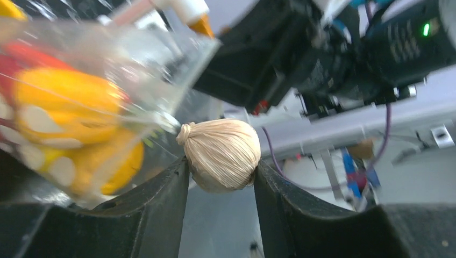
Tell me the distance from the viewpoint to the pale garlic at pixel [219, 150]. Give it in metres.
0.128 metres.
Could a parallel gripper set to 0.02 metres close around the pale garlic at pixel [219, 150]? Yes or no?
No.
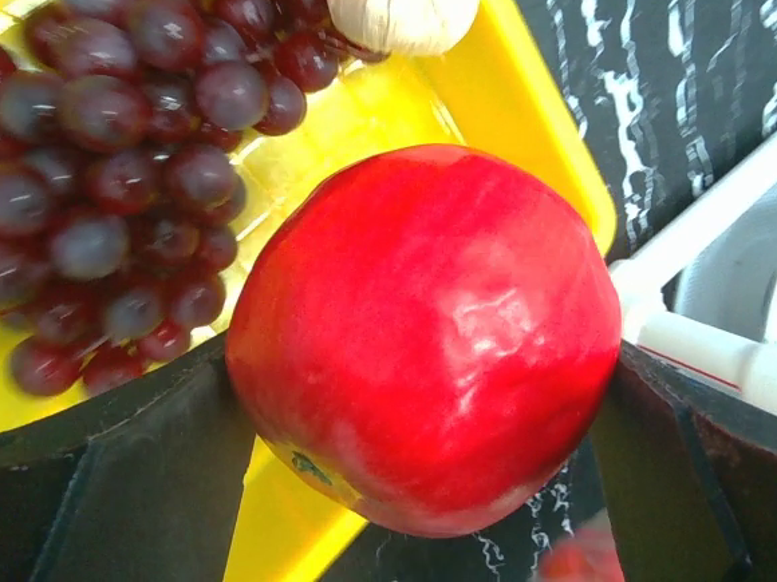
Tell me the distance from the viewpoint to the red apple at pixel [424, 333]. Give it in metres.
0.091 metres.
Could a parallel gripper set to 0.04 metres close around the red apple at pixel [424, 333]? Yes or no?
No.
